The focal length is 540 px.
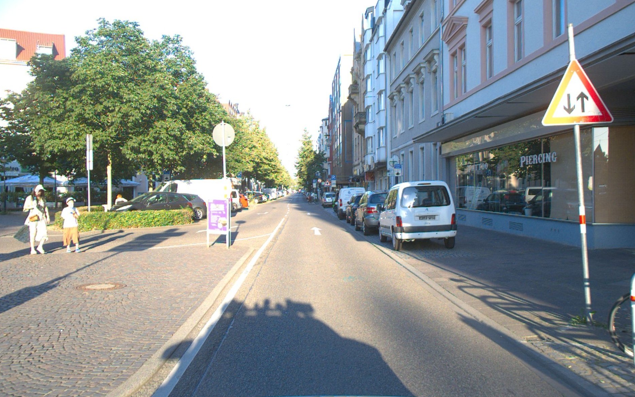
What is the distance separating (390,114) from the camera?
135 ft

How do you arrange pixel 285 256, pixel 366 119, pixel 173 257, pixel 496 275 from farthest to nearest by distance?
1. pixel 366 119
2. pixel 285 256
3. pixel 173 257
4. pixel 496 275

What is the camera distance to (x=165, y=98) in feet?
85.6

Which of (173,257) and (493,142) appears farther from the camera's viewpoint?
(493,142)

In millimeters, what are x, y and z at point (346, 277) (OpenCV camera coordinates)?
(534, 1414, 10218)

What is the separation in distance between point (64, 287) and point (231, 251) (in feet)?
17.7

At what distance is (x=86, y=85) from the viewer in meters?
25.3

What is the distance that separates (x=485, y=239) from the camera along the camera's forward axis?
1653cm

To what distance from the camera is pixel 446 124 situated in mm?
23712

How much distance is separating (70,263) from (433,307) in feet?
26.1

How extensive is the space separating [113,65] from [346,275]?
19275 millimetres

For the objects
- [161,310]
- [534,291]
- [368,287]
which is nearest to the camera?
[161,310]

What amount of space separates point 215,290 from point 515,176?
65.8 feet

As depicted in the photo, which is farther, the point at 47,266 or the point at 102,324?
the point at 47,266

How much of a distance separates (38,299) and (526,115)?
13971 mm

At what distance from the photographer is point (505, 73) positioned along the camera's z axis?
18193mm

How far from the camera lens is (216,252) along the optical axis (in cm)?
1370

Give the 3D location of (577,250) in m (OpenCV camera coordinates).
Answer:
(6.04, 1.15, 12.63)

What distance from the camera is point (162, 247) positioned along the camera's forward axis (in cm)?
1525

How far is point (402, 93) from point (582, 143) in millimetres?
23157

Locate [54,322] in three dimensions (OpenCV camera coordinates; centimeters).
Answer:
(-303, 136, 630)

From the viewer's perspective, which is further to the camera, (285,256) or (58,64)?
(58,64)

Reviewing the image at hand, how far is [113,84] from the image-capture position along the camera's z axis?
24314mm
